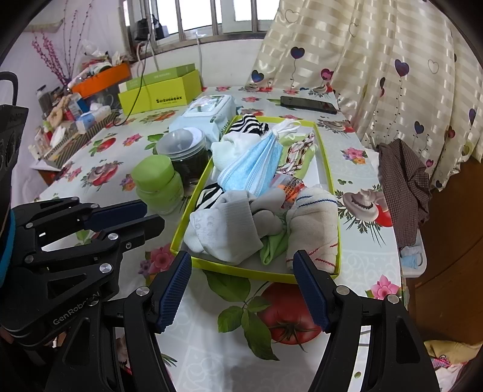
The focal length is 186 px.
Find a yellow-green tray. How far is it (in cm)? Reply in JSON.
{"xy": [328, 169], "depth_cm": 21.9}
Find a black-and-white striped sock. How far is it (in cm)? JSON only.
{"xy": [247, 124], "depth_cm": 27.0}
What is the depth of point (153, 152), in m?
0.33
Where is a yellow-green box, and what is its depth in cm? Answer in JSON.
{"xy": [163, 91], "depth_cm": 46.4}
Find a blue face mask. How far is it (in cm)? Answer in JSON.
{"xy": [254, 163], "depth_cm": 19.8}
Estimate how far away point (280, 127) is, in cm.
28.0
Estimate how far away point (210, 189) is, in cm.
21.4
